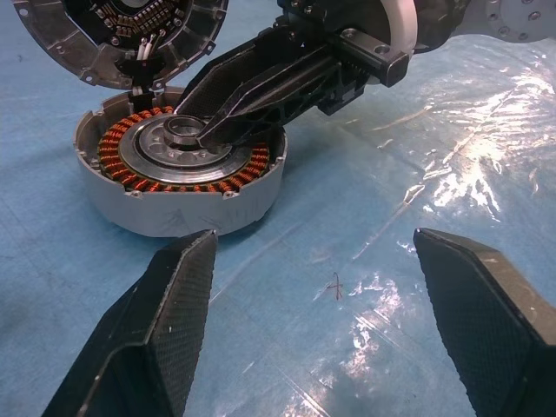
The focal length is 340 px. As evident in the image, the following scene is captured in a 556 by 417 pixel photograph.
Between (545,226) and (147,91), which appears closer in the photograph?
(147,91)

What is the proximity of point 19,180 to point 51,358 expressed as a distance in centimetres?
10.2

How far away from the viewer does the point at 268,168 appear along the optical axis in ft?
0.54

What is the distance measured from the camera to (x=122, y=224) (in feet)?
0.47

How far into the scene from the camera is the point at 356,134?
0.25 meters

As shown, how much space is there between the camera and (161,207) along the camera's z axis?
0.440ft

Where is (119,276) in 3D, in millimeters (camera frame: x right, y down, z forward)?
(-66, 27, 141)

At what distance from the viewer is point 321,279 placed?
0.508ft

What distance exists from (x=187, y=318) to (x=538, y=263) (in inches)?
7.65

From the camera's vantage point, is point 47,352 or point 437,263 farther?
point 47,352

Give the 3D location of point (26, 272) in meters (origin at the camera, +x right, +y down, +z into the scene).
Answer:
(-0.102, 0.025, 0.137)

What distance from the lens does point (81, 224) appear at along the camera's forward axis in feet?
0.51

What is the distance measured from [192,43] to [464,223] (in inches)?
7.09

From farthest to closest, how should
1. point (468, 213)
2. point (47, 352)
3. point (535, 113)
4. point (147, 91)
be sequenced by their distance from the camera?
point (535, 113), point (468, 213), point (147, 91), point (47, 352)

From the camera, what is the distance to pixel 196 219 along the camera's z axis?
0.14 meters

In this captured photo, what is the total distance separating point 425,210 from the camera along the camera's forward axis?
7.87 inches

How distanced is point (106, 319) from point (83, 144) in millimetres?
112

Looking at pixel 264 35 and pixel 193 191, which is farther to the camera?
pixel 264 35

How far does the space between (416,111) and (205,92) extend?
0.650ft

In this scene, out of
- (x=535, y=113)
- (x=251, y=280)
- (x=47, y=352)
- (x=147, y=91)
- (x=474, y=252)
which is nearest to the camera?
(x=474, y=252)

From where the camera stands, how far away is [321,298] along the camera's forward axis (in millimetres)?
148

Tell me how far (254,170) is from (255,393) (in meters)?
0.09

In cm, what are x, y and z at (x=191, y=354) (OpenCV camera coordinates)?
(-1.9, 3.1, 7.4)
